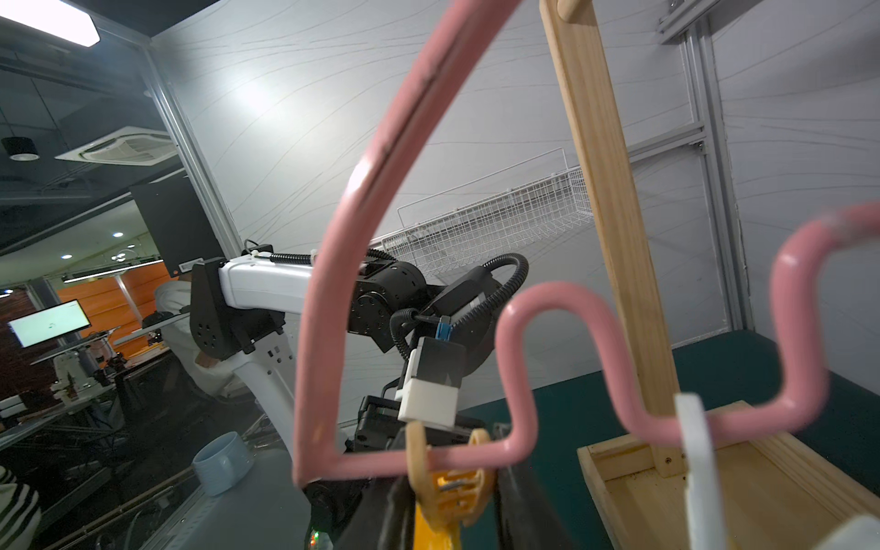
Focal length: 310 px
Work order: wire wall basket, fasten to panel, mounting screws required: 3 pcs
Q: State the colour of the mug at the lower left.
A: The mug is light blue.
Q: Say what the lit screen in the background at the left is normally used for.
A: It is normally used for displaying images or information from a computer.
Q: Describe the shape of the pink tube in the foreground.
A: The pink tube is bent into a winding, wavy line with rounded curves.
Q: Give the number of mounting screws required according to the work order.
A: 3 pcs
